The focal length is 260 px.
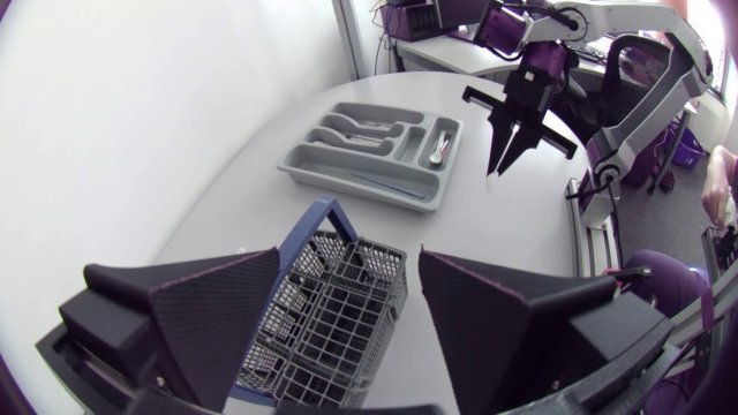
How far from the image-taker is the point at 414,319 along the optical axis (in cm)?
33.8

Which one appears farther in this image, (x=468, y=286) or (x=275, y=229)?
(x=275, y=229)

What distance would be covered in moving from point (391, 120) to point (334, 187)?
0.26 m

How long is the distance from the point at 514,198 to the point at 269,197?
52.8cm

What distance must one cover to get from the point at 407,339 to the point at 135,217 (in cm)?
65.6

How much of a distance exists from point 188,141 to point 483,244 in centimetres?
74.0

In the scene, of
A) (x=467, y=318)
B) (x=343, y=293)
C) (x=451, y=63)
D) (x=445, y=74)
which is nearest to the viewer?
(x=467, y=318)

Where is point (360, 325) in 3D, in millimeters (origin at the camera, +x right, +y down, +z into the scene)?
(2, 149, 256)

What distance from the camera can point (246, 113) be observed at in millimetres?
780

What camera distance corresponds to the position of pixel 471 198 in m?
0.46

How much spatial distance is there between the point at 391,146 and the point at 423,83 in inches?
15.83

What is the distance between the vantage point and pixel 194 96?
58.7 centimetres

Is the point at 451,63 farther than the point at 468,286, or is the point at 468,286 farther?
the point at 451,63

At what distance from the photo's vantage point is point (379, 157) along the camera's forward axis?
521mm

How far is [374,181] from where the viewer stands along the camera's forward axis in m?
0.54

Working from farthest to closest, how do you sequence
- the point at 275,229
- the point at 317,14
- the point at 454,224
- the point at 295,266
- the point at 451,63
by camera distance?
the point at 317,14 → the point at 451,63 → the point at 275,229 → the point at 454,224 → the point at 295,266

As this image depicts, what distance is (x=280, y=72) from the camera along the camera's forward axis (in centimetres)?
88.2

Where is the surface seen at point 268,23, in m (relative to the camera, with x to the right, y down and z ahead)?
(-0.321, -0.586, 0.759)

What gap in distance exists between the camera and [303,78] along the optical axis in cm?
101.5

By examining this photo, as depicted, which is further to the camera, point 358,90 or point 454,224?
point 358,90

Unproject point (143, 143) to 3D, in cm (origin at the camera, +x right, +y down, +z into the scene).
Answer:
(-52.3, -10.9, 47.3)

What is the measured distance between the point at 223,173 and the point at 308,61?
618 millimetres

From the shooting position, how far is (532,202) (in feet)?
1.38
